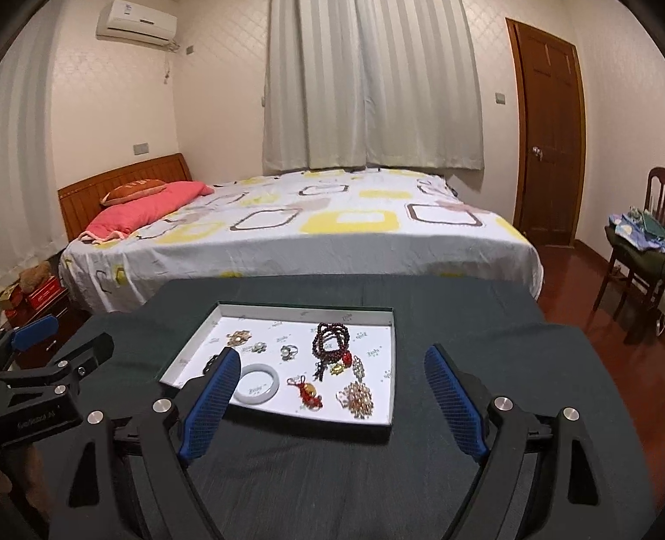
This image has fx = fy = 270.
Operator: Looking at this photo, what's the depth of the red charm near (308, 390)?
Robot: 310 millimeters.
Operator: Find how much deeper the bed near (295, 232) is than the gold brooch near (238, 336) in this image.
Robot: 253 millimeters.
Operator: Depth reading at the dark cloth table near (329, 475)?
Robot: 215 millimeters.
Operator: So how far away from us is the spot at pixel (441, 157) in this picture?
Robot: 1686 millimeters.
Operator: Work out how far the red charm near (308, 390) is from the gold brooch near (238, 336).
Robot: 179 millimeters.
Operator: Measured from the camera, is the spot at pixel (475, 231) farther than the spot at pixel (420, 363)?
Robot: Yep.
